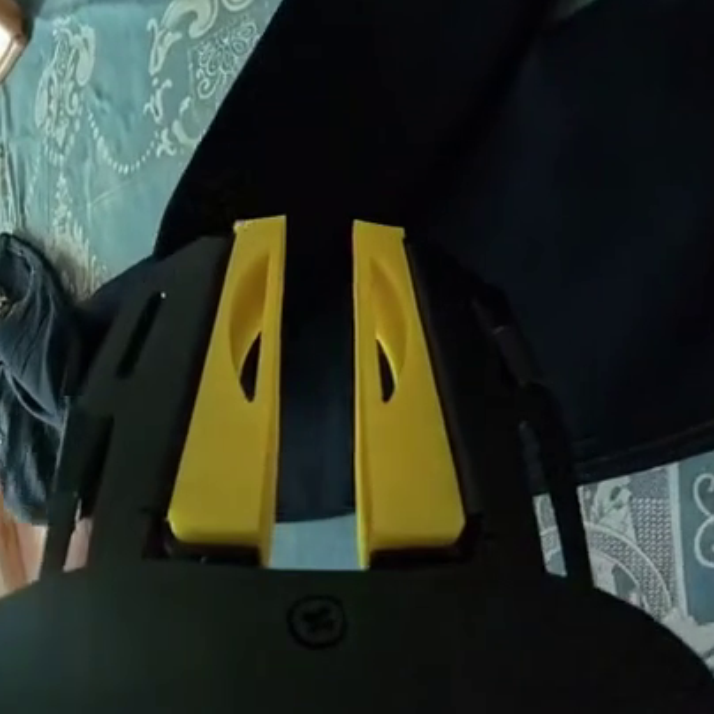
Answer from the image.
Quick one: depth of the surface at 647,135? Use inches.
Approximately 8.3in.
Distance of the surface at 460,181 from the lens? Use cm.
Approximately 27.8cm.
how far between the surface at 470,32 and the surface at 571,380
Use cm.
Approximately 19.8cm.
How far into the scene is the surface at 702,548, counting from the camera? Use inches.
Approximately 8.9in.
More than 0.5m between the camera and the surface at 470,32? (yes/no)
No.
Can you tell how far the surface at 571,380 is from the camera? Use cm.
Approximately 26.0cm.
